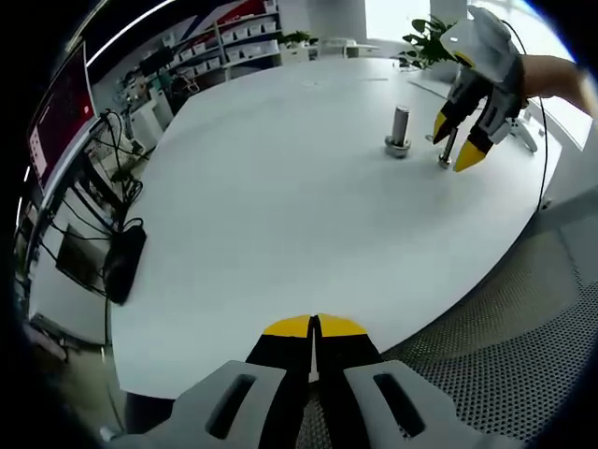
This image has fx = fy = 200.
**What's the distance to the point at <221, 78> from the camera position? (Unit: cm)**
305.4 centimeters.

**Find out if the point at <212, 189> is farther than 10 centimeters from the camera**
Yes.

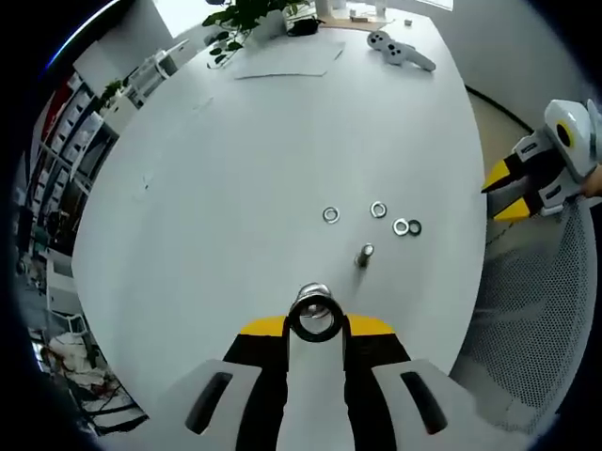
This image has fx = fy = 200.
**What's the distance to the point at <475, 179> from the camera position? (Unit: cm)**
21.3 centimeters.

**Find out if the point at <209, 211> is farther than 10 centimeters from the camera**
Yes.

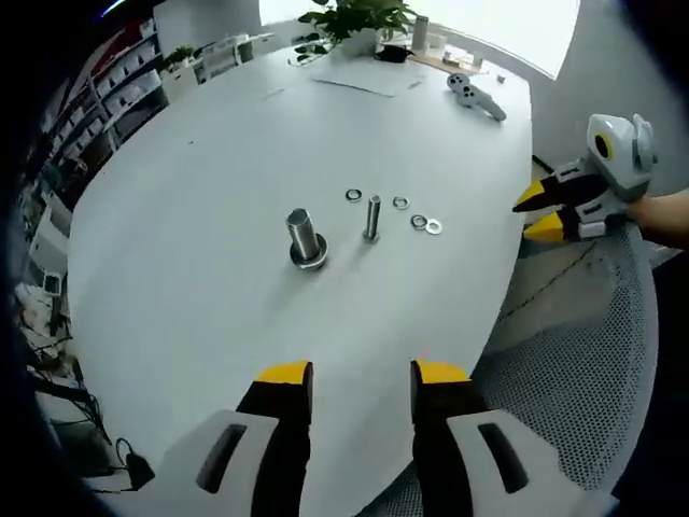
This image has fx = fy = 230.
**What's the distance to the point at <289, 321> from the camera position? (Unit: cm)**
19.8 centimeters.

**Find out if the point at <467, 82> is farther than 25 centimeters from the camera**
Yes.

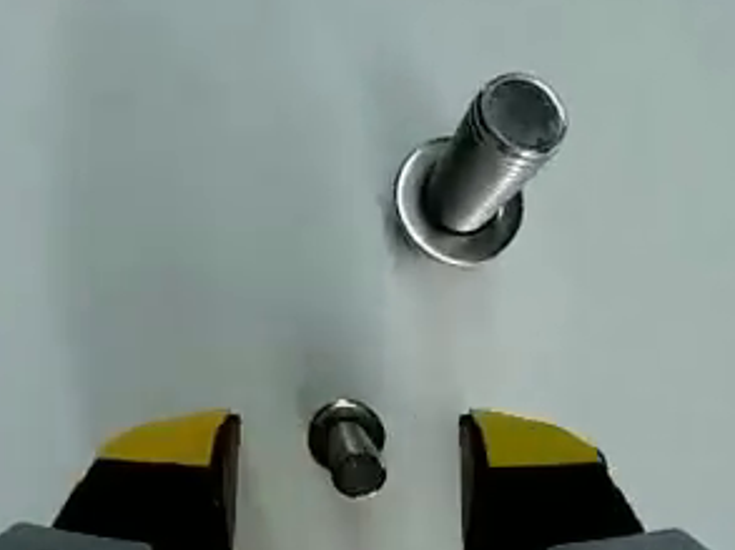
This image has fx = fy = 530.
**What's the distance to the point at <322, 408> from the camera position? (Unit: cm)**
14.7 centimeters.

**Find out if the point at <94, 428> is farther than 6.4 centimeters from the camera**
Yes.

